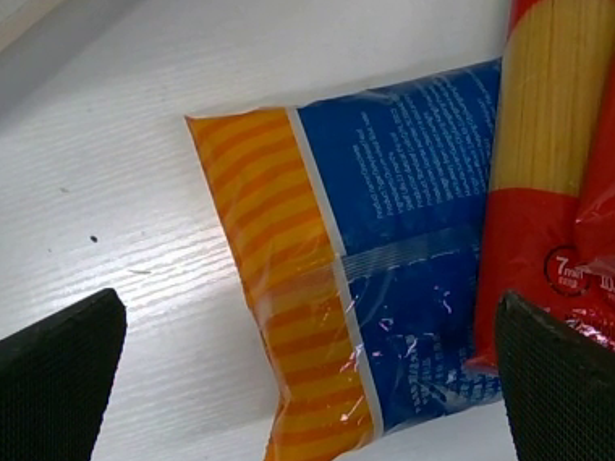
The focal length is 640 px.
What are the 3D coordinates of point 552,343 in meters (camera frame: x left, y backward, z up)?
(-0.042, -0.107, -0.019)

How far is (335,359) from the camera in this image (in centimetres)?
26.4

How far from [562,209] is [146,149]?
20.6cm

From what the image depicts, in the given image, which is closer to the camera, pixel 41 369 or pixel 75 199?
pixel 41 369

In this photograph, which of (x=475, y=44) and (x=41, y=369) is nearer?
(x=41, y=369)

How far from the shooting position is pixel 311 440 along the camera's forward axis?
0.266m

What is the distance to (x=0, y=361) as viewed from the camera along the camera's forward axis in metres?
0.100

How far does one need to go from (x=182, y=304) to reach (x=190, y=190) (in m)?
0.059

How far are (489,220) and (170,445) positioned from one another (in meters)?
0.194

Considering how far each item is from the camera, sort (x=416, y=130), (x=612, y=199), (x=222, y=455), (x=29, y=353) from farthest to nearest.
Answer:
1. (x=222, y=455)
2. (x=416, y=130)
3. (x=612, y=199)
4. (x=29, y=353)

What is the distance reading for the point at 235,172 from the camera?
0.971ft

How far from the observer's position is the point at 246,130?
0.298 m

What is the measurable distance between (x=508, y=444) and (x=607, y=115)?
0.578ft

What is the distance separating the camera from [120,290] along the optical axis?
1.079 ft

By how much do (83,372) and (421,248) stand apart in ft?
0.560

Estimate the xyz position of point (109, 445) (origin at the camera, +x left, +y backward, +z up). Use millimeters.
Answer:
(100, -324, -109)

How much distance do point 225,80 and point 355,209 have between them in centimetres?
11.5

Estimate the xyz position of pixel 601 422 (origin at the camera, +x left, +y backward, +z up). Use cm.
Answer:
(-4.1, -8.7, -2.7)

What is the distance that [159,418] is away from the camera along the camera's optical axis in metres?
0.326

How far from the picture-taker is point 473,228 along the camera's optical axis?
272 mm

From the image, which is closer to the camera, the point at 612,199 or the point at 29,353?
the point at 29,353

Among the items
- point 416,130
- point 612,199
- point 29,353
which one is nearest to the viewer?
point 29,353

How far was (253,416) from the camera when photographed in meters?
0.328
